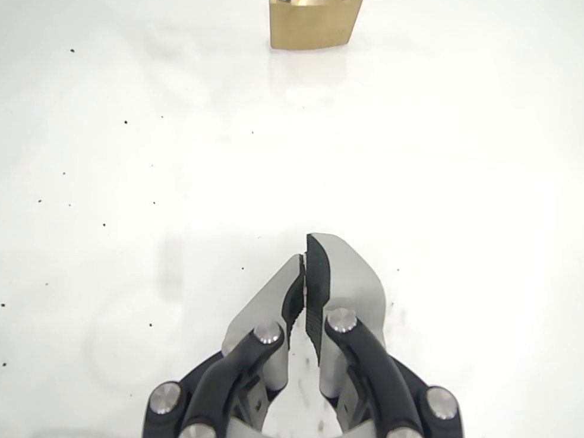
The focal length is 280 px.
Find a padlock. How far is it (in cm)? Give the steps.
Location: (315, 13)
Opposite edges: (268, 2), (362, 2)
Apparent size = 362 - 268 = 94 px
Real size ≈ 4.6 cm
Depth = focal length * real size / apparent size = 280 * 4.6 / 94 = 13.7 cm
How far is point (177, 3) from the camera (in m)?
0.156
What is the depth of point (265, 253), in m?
0.160
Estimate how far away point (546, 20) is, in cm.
16.5
